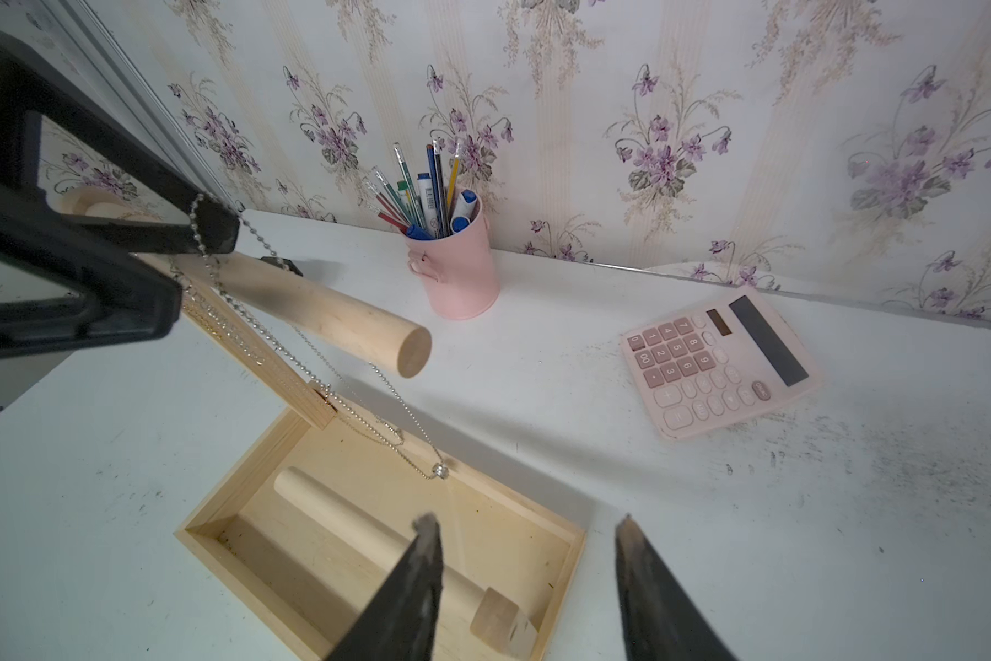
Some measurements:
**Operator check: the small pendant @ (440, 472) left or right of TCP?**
left

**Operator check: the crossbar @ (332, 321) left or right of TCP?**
left

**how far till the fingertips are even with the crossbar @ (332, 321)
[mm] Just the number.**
55

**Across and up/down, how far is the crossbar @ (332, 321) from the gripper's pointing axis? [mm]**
left by 68 and up by 31

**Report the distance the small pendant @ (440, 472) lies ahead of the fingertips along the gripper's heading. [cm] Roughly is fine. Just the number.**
18

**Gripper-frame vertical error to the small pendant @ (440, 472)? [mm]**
down by 172

